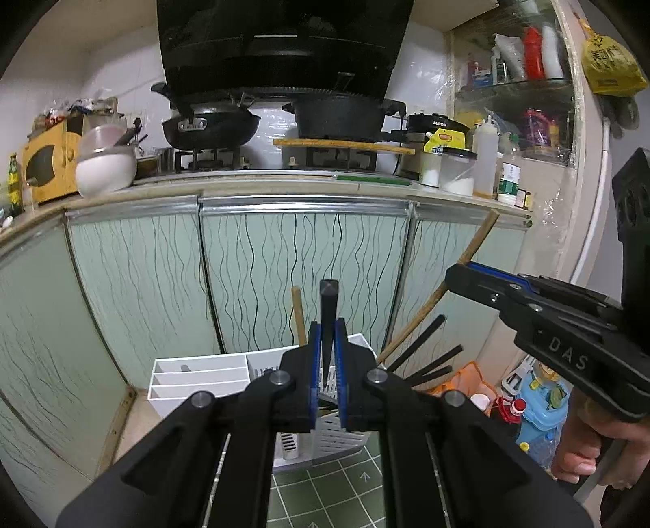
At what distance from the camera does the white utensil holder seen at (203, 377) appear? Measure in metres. Somewhere near 0.204 metres.
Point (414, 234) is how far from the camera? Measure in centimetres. Estimated at 52.2 centimetres.
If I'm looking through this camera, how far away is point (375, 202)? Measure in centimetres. About 49.8 centimetres from the camera.
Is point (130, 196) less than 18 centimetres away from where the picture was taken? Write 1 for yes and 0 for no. 0
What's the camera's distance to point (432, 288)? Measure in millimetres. Maybe 594 millimetres.
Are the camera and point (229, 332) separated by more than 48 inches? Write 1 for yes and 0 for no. 0
